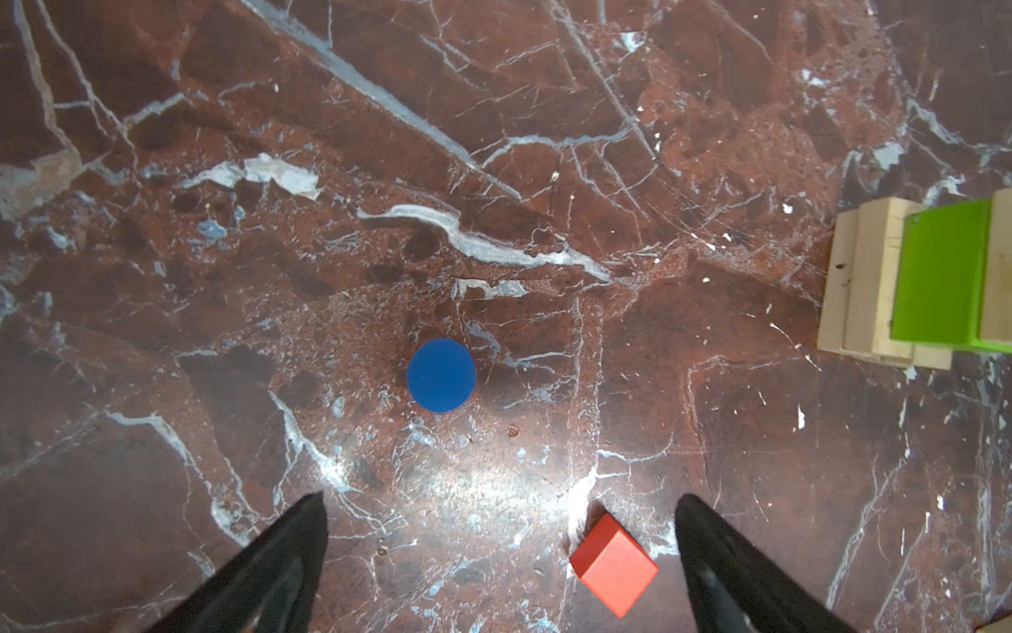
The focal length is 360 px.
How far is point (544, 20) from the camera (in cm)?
17.8
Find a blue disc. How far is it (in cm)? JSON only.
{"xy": [440, 370], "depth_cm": 15.7}
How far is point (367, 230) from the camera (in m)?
0.166
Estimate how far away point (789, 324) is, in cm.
20.4
